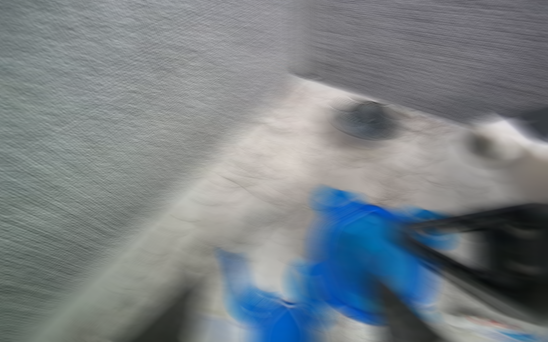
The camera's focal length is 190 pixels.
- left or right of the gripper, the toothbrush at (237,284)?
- left
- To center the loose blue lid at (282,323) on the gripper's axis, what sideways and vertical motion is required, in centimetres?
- 0.3 cm to the right, 20.0 cm down
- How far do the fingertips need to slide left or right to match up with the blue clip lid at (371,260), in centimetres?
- 7.2 cm to the right
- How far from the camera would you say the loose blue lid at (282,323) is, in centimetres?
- ~26.1 cm
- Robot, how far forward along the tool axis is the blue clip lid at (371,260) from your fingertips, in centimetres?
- ~4.4 cm
